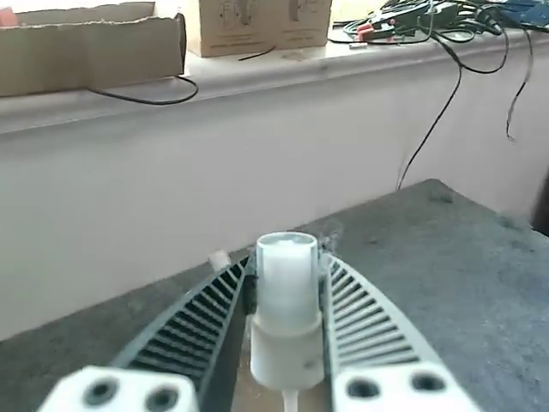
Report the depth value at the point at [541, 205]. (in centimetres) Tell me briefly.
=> I'd say 109.9 centimeters.
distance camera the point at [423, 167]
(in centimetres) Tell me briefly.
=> About 73.9 centimeters.
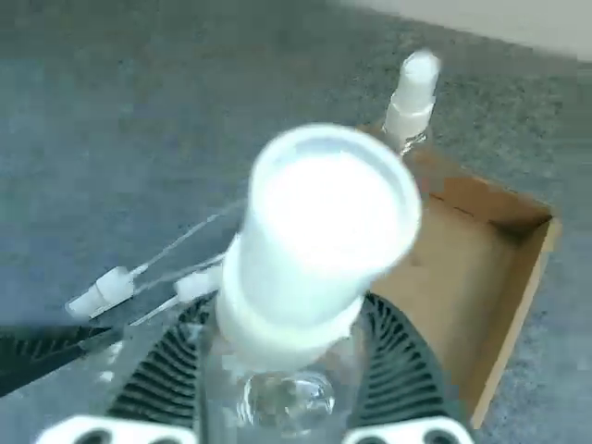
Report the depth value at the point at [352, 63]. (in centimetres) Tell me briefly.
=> I'd say 39.0 centimeters.
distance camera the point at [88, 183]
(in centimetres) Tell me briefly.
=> About 34.9 centimeters.
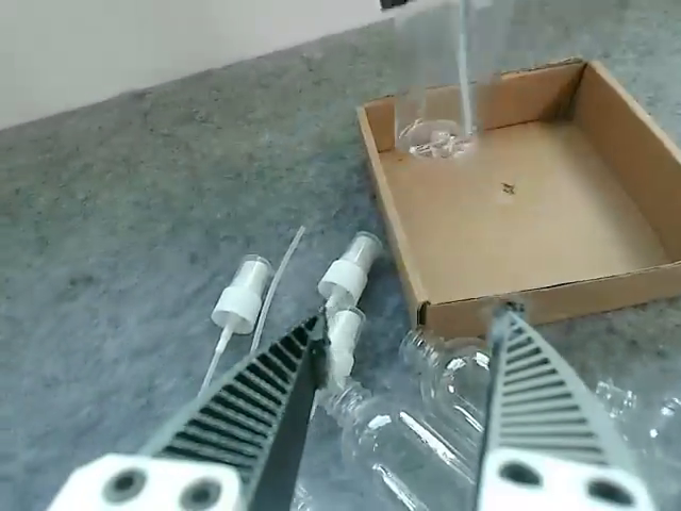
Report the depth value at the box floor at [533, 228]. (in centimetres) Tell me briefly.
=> I'd say 27.8 centimeters.
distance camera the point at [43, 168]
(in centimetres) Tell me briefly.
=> About 36.5 centimeters.
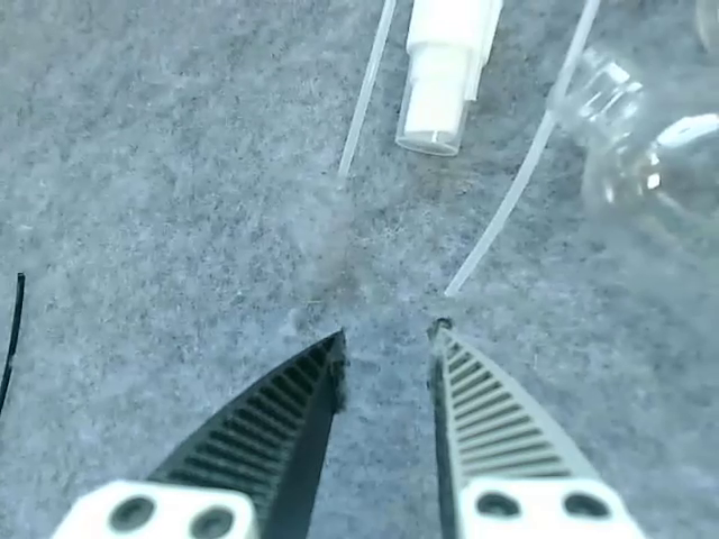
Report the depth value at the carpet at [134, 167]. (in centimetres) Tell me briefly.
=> I'd say 18.7 centimeters.
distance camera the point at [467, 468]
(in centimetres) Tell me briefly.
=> About 8.5 centimeters.
